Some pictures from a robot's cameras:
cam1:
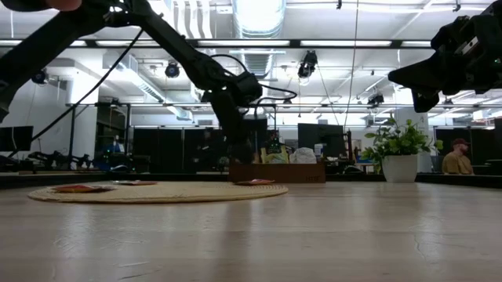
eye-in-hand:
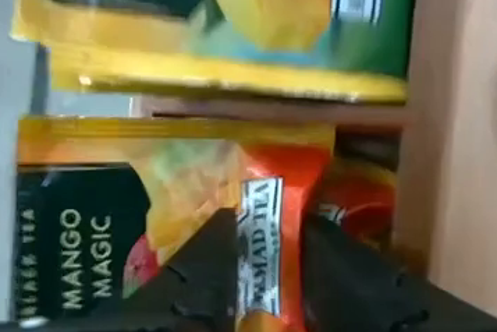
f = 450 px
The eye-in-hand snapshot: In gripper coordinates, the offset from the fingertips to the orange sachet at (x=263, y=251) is 0.3cm to the left, 0.0cm down and 0.9cm back.
